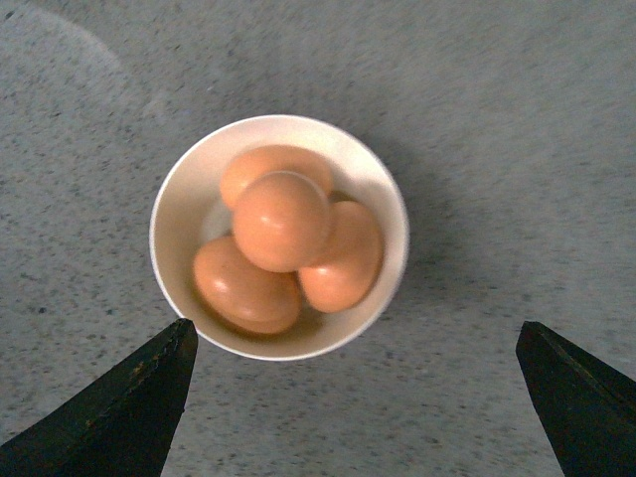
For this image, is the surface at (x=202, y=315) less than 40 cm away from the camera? Yes.
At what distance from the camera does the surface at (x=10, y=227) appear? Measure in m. ~0.224 m.
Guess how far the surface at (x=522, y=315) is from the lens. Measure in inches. ~8.8 in.
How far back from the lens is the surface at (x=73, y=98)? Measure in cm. ~24.9 cm.
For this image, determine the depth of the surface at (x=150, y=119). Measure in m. ~0.247 m.
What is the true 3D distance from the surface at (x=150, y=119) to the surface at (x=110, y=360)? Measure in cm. ~14.5 cm.
